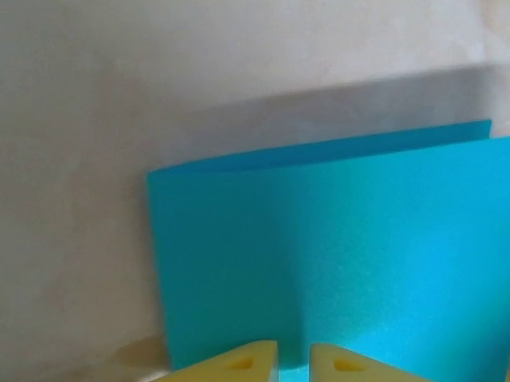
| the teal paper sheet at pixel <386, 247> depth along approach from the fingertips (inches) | 0.6 |
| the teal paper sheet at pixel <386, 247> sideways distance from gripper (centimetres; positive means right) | 2.0 |
